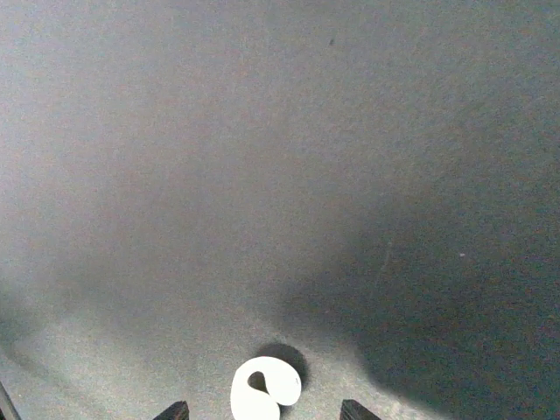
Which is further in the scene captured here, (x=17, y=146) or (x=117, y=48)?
(x=17, y=146)

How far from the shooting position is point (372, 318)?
12.4 centimetres

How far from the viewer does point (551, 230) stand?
0.10m

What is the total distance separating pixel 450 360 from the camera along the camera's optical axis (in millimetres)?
112

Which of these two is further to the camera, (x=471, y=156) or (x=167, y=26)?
(x=167, y=26)

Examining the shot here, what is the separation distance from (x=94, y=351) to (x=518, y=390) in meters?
0.19

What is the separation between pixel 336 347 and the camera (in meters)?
0.13

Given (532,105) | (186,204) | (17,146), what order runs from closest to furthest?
(532,105) < (186,204) < (17,146)

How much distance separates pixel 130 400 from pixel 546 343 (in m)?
0.17

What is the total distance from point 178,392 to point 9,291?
16.6 cm

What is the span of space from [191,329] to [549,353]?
0.12 metres

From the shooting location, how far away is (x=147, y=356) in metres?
0.17

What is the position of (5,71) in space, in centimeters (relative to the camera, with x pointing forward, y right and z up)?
(27.2, -20.8, 10.5)

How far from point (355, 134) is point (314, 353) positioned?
7.7 cm

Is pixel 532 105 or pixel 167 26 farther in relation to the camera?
pixel 167 26

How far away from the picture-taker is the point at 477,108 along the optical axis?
4.46 inches

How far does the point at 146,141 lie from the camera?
0.18 metres

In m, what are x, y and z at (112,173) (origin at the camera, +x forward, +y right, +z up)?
(0.197, -0.090, 0.019)

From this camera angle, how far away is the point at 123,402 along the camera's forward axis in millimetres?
181

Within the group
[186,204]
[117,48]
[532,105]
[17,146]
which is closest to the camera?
[532,105]

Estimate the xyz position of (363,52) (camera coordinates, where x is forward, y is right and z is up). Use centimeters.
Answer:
(13.2, 2.8, 5.4)

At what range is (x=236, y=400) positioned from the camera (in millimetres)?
141
